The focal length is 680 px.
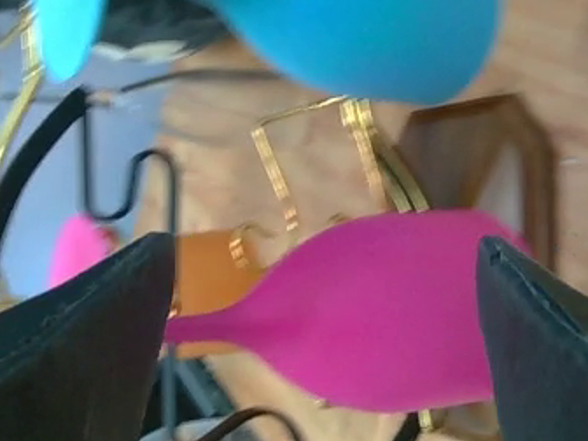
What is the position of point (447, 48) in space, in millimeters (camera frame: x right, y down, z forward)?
(62, -69, 266)

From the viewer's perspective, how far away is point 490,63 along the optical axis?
1.403 feet

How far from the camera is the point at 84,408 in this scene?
0.342ft

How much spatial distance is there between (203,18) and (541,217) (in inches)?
12.95

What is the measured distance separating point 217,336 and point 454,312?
8.3cm

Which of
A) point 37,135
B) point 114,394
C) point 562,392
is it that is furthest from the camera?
point 37,135

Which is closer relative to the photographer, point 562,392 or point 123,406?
point 562,392

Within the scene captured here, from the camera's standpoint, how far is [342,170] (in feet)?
1.824

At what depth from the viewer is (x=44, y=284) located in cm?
97.8

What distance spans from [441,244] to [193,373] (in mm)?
550

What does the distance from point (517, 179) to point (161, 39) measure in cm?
34.1

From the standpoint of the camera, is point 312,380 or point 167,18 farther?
point 167,18

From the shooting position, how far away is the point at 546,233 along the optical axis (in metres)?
0.383

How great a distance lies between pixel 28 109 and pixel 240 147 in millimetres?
407

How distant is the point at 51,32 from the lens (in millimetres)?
220

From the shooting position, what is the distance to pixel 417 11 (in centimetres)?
25.4

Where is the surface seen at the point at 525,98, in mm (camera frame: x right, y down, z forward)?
(143, -75, 405)

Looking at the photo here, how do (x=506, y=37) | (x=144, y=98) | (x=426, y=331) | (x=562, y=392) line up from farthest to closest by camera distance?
(x=144, y=98) → (x=506, y=37) → (x=426, y=331) → (x=562, y=392)

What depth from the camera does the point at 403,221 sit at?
264mm

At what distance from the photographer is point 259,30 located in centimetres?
25.4

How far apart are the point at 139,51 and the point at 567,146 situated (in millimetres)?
397

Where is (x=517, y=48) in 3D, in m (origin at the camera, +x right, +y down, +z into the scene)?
(0.140, -0.108, 0.410)

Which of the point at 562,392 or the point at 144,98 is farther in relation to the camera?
the point at 144,98
